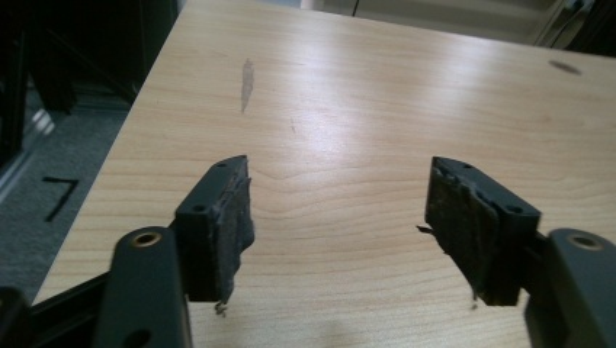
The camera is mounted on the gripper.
Checking: how far is the surface at 317,51 from my camera right now?
A. 0.333 meters
B. 0.160 meters
=> A
Now determine: the surface at 408,253 or the surface at 77,222, which is farther from the camera?
A. the surface at 77,222
B. the surface at 408,253
=> B
Depth of the surface at 116,232 from the viewer?
A. 0.138 meters
B. 0.252 meters
=> A
Estimate depth: the surface at 510,232.
A. 0.070 meters
B. 0.044 meters
=> A
Say which is more distant from the camera: the surface at 432,279 or the surface at 532,68.
A. the surface at 432,279
B. the surface at 532,68
=> B
